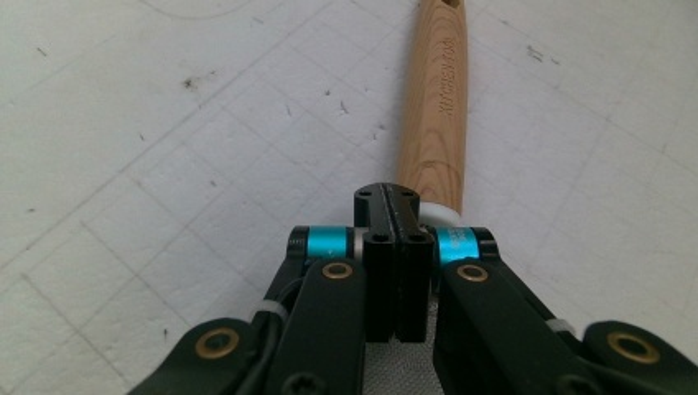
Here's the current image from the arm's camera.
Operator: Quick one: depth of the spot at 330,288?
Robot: Around 6.3 centimeters.
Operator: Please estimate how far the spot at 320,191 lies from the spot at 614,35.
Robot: They're about 16.2 centimeters apart.
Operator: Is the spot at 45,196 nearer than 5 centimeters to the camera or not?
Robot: No.
